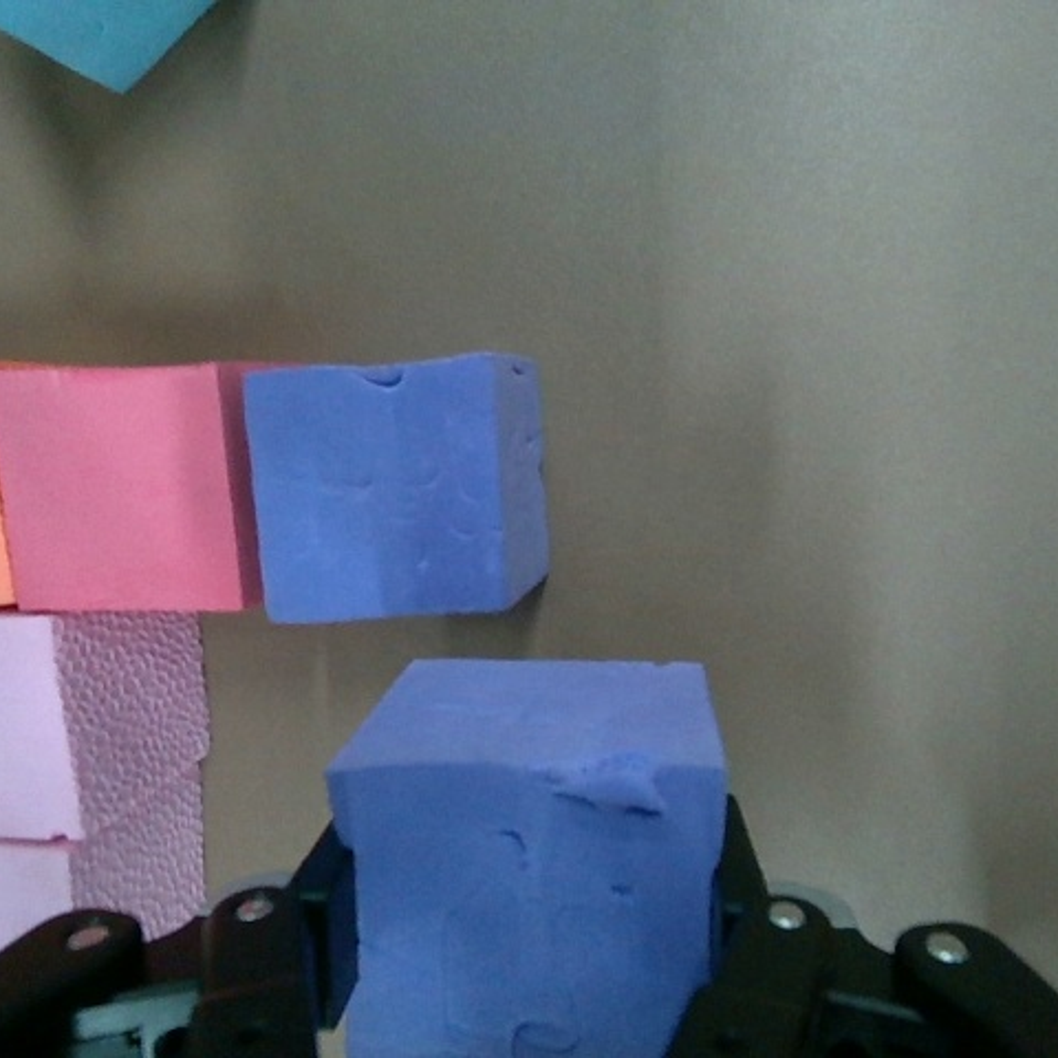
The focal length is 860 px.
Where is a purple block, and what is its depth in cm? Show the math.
Position in the image: (530, 805)
Edge pixels: (358, 859), (717, 859)
Size in pixels = 717 - 358 = 359 px
Actual size ≈ 5.5 cm
Depth = focal length × actual size / size in pixels = 860 × 5.5 / 359 = 13.2 cm
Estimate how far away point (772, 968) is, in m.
0.10
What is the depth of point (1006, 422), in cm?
23.2
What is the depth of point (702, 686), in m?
0.15
